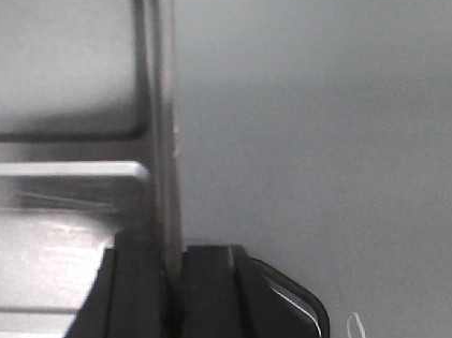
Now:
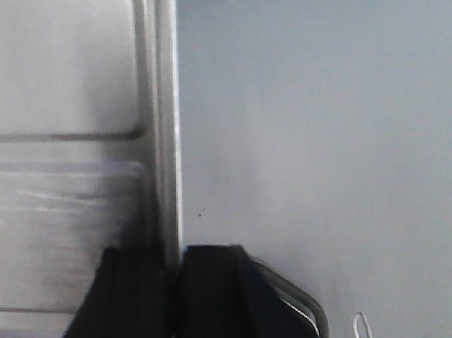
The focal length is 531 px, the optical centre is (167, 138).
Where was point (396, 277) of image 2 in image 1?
[398, 276]
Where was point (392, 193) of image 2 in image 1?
[394, 192]
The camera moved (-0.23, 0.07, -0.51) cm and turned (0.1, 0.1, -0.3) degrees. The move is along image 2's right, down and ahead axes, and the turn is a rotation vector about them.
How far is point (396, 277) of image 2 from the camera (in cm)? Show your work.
Match in image 1: (398, 276)
Lens distortion: small
Corrected for the turn = (398, 276) rotated by (-0.1, -0.1, 0.3) degrees = (396, 278)
Shift in y = 278 - 277 = 1 px, too small to triangulate
Estimated depth ≈ 94.1 cm
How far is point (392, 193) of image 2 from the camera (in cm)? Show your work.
Match in image 1: (394, 192)
Lens distortion: small
Corrected for the turn = (394, 192) rotated by (-0.1, -0.1, 0.3) degrees = (393, 194)
Shift in x = 393 - 392 = 1 px, too small to triangulate
Estimated depth ≈ 95.0 cm
